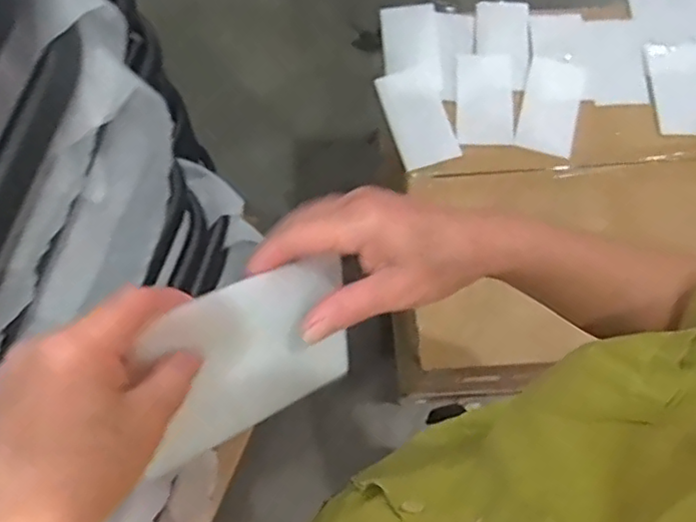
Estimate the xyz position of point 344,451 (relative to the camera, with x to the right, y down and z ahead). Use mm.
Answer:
(-6, 394, 1330)

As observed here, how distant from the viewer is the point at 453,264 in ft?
1.07

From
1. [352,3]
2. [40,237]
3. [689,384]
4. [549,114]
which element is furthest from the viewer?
[352,3]

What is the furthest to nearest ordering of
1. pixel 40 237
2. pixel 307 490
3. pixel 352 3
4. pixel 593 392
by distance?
pixel 352 3 > pixel 307 490 > pixel 40 237 > pixel 593 392

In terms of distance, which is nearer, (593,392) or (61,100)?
(593,392)

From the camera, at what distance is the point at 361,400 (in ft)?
4.39

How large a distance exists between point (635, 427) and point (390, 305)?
0.433ft

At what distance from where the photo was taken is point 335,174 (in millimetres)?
1691

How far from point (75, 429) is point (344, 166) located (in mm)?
1481

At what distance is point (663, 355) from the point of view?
0.897ft

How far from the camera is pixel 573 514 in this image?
0.23 m

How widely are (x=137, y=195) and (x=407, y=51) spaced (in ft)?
1.58

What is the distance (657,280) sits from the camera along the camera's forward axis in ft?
1.26

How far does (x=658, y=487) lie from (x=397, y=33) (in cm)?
83.2

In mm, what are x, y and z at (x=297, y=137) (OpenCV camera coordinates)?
(-129, -320, 1685)

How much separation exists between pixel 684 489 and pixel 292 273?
217 millimetres

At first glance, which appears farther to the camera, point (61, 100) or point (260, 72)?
point (260, 72)

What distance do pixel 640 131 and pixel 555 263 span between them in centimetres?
64.4

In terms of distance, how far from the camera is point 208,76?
168.0 cm

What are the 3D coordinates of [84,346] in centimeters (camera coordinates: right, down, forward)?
(-10.0, 3.3, 25.1)

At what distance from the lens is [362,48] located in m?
1.63

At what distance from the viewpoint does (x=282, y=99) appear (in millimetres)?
1670

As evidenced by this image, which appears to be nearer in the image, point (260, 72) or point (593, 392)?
point (593, 392)
